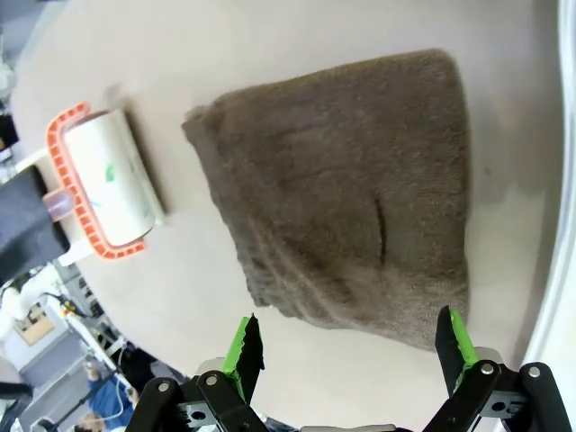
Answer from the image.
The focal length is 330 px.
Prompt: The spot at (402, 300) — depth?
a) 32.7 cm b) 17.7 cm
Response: b

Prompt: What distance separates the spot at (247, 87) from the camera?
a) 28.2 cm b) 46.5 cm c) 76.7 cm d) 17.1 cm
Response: d

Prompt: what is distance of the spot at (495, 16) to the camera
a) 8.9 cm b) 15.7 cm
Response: a

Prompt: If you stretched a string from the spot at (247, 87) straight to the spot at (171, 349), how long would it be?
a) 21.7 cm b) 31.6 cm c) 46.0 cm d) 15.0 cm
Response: c

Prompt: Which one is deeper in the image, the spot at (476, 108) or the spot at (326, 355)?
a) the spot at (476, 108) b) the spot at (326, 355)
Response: b

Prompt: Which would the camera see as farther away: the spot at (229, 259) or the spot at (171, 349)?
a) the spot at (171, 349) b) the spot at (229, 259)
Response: a

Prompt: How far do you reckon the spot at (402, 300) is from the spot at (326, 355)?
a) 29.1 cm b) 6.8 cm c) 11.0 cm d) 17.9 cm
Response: c

